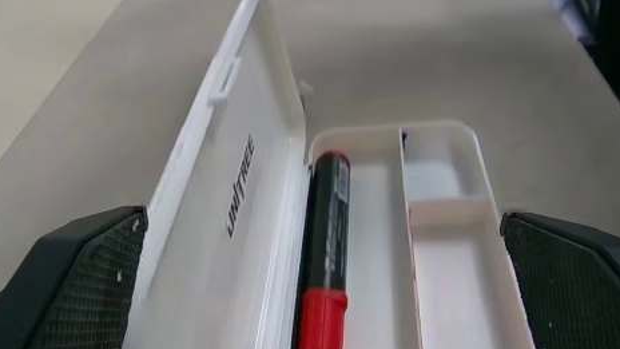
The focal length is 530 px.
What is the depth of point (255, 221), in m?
0.202
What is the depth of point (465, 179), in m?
0.250
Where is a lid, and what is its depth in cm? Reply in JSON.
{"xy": [215, 277], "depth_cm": 15.8}
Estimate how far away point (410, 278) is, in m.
0.214
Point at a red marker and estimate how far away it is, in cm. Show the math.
Pixel: (325, 298)
Endpoints: (306, 264), (345, 266)
Size in the image = sqrt((345 - 306)^2 + (266 - 264)^2) = 39 px
Actual size ≈ 1.5 cm
Depth = focal length * actual size / size in the image = 530 * 1.5 / 39 = 20.4 cm
